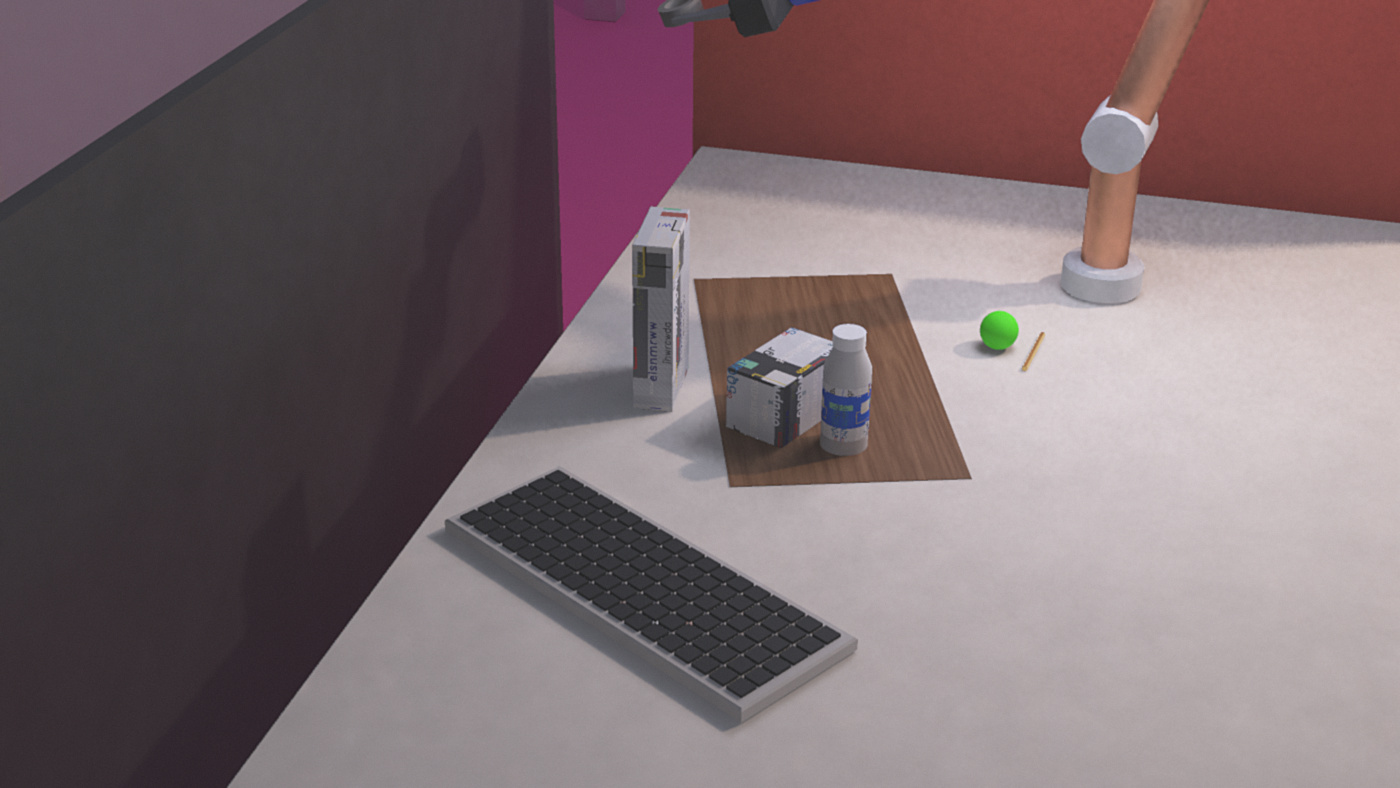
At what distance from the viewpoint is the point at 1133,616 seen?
1.510 meters

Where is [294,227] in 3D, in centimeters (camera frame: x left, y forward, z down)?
(38.1, 175.4, -15.7)

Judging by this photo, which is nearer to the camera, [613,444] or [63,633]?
[63,633]

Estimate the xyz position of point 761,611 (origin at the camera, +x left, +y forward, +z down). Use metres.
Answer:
(-0.049, 1.483, 0.173)

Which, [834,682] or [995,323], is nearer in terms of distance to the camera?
[834,682]

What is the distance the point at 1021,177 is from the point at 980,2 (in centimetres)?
22.6

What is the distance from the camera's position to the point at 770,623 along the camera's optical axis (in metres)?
1.469

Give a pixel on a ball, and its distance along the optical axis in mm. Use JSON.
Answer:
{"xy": [999, 330], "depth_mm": 1888}

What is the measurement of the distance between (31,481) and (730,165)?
1.146 metres

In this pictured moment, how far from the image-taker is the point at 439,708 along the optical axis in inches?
55.12

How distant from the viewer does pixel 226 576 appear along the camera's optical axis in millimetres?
1717

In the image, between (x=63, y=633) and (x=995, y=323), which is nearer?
(x=63, y=633)

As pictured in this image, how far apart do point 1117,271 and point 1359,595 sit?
555 millimetres

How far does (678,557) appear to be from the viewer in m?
1.553

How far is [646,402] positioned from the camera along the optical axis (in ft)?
5.884

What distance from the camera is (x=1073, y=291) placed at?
201.3 cm

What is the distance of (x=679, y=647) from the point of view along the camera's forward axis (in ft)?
4.735

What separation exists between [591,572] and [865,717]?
0.268 metres
